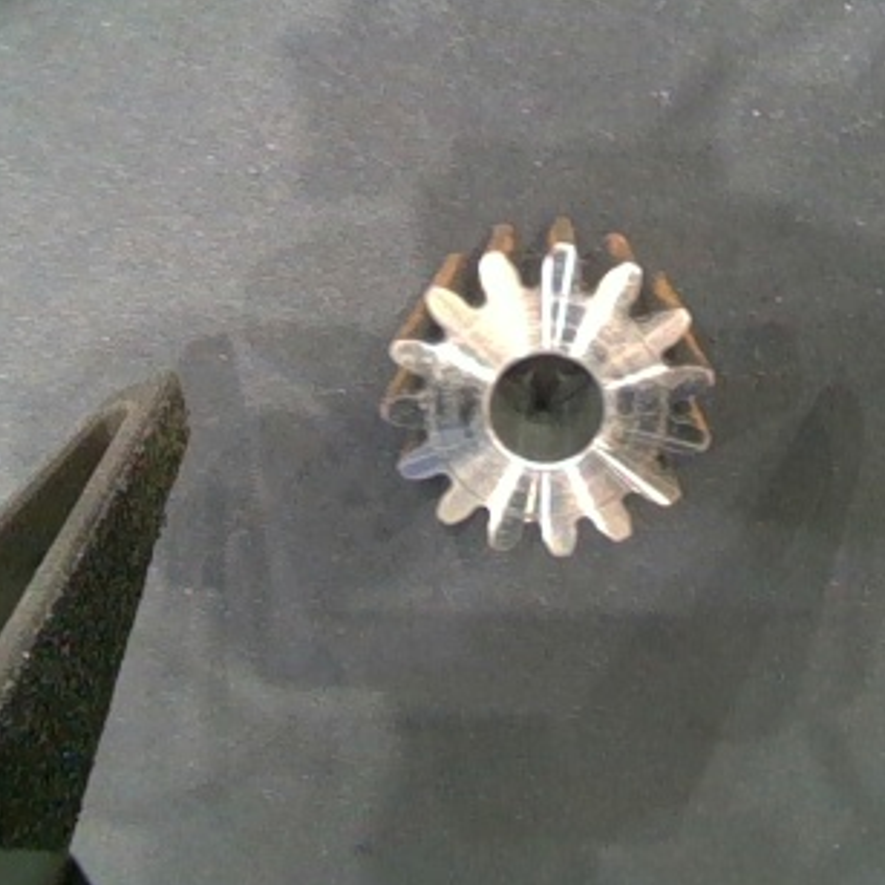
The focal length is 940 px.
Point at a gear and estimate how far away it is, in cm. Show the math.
Location: (577, 416)
Opposite edges: (442, 272), (633, 492)
Apparent span = √((633 - 442)² + (492 - 272)²) = 291 px
Physical span ≈ 4.1 cm
Depth = focal length · physical span / apparent span = 940 · 4.1 / 291 = 13.2 cm
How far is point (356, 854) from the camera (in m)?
0.181
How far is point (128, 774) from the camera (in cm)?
17.9
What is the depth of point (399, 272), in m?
0.140
